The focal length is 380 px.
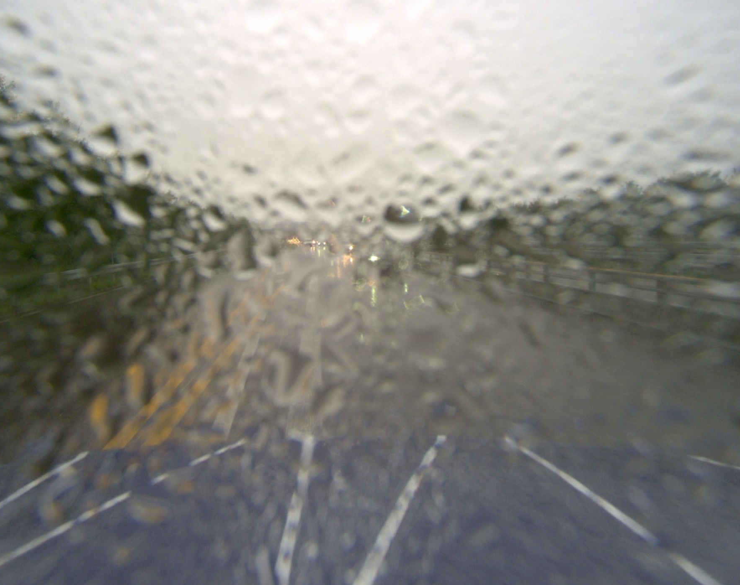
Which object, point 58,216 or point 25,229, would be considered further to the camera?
point 58,216

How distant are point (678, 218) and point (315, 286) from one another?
152 feet

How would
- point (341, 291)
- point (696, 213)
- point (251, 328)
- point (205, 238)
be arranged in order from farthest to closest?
point (205, 238) > point (696, 213) > point (341, 291) > point (251, 328)

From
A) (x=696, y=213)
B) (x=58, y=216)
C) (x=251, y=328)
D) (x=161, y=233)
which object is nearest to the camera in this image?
(x=251, y=328)

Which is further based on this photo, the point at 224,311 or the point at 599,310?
the point at 224,311

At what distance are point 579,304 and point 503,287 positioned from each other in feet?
10.2

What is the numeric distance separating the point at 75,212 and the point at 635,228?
186ft

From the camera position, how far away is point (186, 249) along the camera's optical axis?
36460mm

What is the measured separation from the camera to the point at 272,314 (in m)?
8.52

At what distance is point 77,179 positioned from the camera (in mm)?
16642

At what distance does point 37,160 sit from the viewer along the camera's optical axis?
47.1 ft

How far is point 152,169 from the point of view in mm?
29037

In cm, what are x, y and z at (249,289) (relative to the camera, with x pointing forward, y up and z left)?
(1266, 8, 422)

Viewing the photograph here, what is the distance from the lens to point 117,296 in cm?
1446

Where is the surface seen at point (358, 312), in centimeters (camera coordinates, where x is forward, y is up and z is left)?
(894, -43, 35)

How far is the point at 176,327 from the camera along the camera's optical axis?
286 inches

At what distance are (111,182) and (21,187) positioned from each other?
7.88 m

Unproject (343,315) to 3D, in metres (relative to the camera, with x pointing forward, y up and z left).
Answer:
(8.52, -0.49, 0.67)

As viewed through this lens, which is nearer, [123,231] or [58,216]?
[58,216]

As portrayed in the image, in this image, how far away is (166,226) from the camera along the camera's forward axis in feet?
101

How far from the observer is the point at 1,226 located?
11.7 metres

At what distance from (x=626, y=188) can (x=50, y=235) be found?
6053cm

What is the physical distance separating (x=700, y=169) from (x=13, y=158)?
58.4 meters
